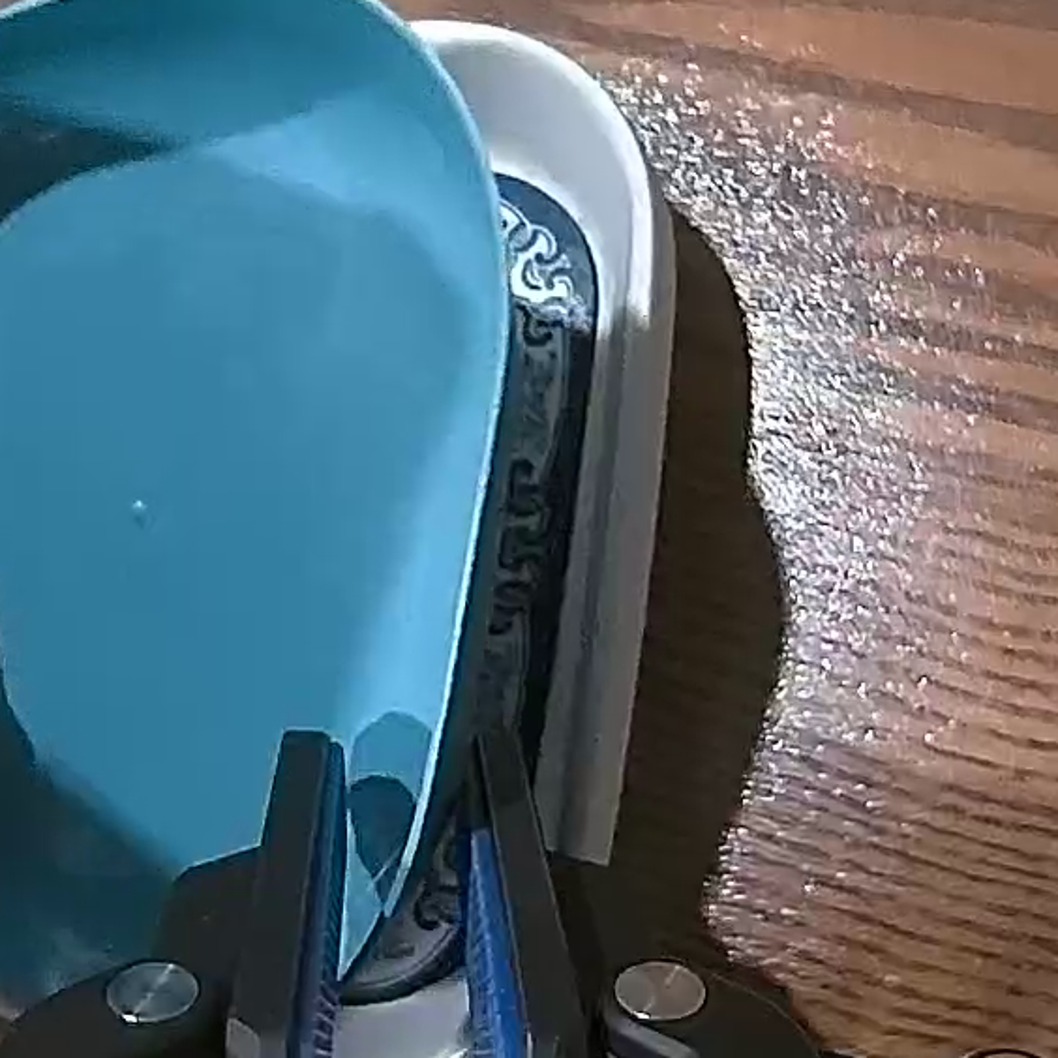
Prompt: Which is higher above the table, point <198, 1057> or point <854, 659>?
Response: point <198, 1057>

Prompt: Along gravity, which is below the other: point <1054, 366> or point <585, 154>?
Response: point <1054, 366>

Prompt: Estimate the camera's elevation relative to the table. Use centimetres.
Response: 14.6

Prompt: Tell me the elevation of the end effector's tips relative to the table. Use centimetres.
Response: 2.4

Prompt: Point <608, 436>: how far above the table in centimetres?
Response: 2.1

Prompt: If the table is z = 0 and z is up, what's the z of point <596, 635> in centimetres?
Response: 1.6

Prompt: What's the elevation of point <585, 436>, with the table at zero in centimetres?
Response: 2.1

